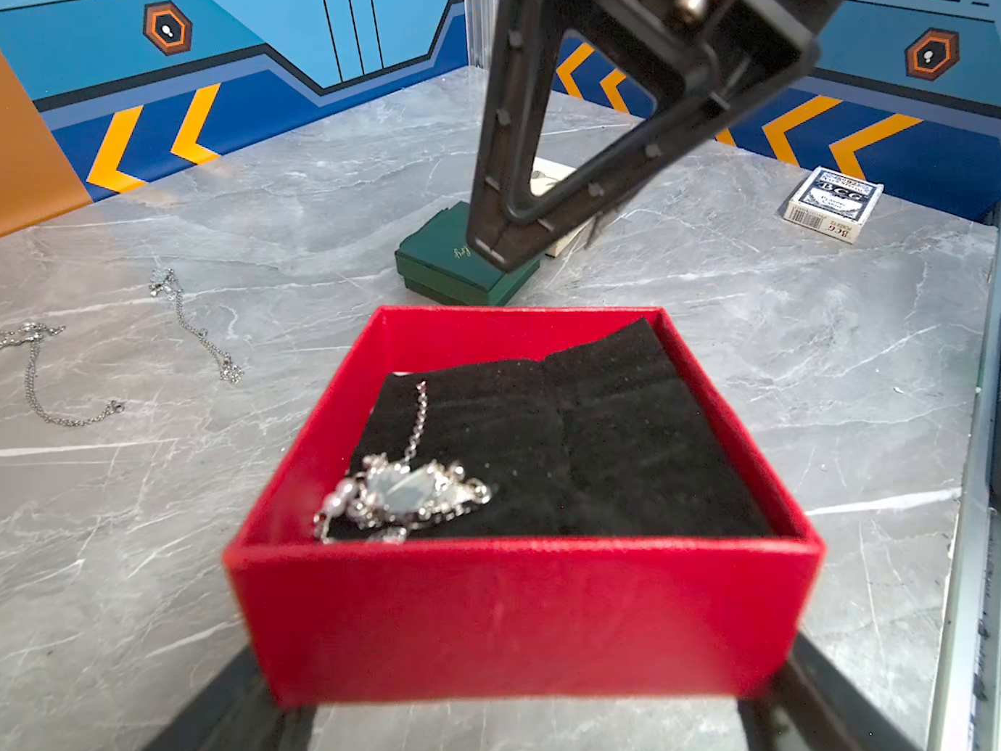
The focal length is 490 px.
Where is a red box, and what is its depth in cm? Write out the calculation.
Pixel: (561, 593)
Edge pixels: (252, 509), (790, 496)
Span in pixels = sqrt((790 - 252)**2 + (509 - 496)**2) = 538 px
Real span ~ 7.9 cm
Depth = focal length * real span / span in pixels = 490 * 7.9 / 538 = 7.2 cm
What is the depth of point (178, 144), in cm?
55.1
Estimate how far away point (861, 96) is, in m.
0.55
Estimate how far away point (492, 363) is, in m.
0.13
